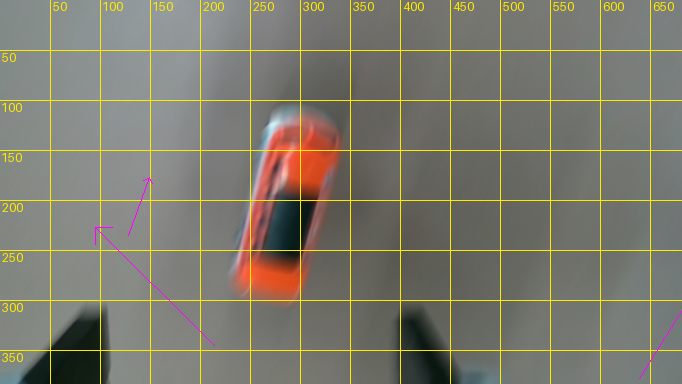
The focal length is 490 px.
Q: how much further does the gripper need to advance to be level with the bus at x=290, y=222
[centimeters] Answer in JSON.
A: {"result_cm": 15.4}
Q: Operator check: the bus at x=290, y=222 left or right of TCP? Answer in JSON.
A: {"result": "right"}
